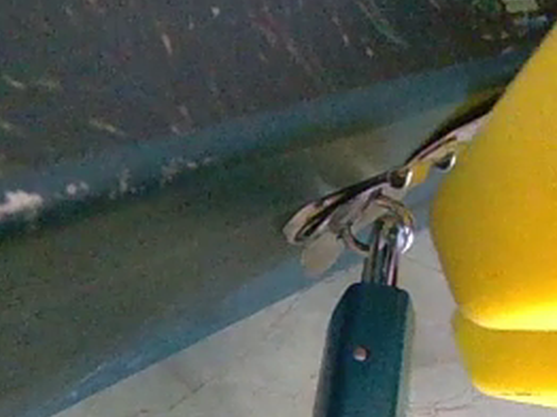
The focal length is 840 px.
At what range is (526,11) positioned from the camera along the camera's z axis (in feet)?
0.373

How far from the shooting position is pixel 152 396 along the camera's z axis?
0.130 m

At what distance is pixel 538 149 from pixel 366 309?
3.1 cm

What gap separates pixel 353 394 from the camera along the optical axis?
9.0 centimetres

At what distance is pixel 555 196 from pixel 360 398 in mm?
32

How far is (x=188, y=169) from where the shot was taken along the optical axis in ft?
0.225

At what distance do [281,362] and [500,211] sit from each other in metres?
0.078

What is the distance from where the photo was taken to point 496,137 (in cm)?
7.9

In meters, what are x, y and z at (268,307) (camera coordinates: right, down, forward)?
(-0.002, 0.018, 0.154)

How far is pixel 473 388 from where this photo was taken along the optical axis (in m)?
0.173

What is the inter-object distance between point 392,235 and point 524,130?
0.112ft

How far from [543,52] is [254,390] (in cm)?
8.5

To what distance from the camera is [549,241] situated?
73 mm

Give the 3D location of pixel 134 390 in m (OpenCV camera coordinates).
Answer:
(-0.022, 0.028, 0.129)

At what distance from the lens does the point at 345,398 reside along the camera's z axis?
0.089 metres

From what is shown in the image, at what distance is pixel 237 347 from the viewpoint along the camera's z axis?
0.145 meters

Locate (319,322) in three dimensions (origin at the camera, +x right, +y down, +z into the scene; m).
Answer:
(0.008, 0.022, 0.159)
